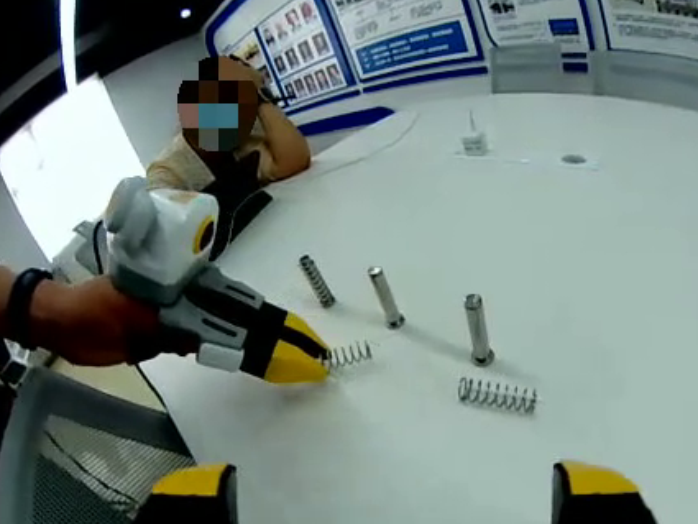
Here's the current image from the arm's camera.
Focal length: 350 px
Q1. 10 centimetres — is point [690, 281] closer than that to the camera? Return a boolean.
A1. False

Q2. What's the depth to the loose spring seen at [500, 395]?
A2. Approximately 19.6 centimetres.

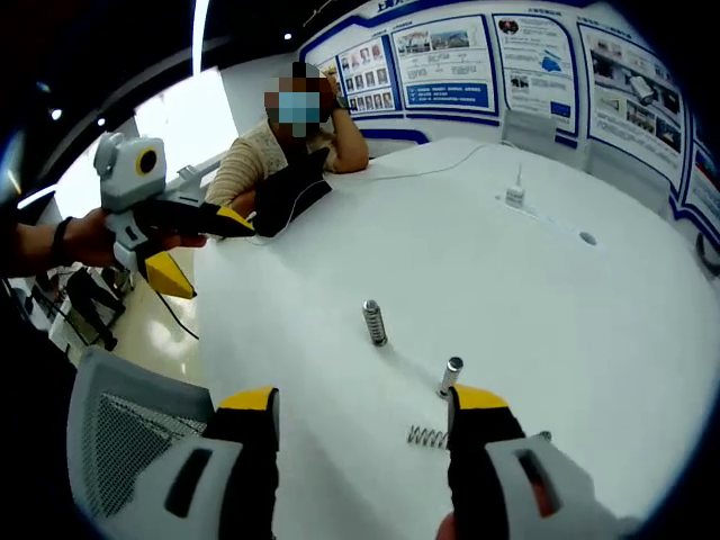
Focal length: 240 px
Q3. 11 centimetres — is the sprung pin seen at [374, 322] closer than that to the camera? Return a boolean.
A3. False

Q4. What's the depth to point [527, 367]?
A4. Approximately 17.9 centimetres.

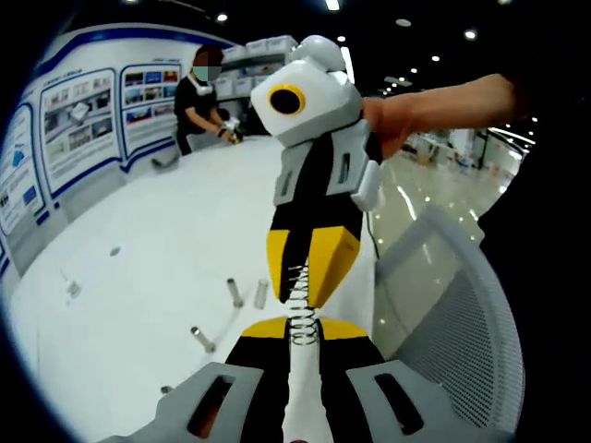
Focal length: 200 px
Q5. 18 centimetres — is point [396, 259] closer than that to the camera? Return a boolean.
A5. False

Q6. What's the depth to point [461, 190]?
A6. Approximately 312.8 centimetres.

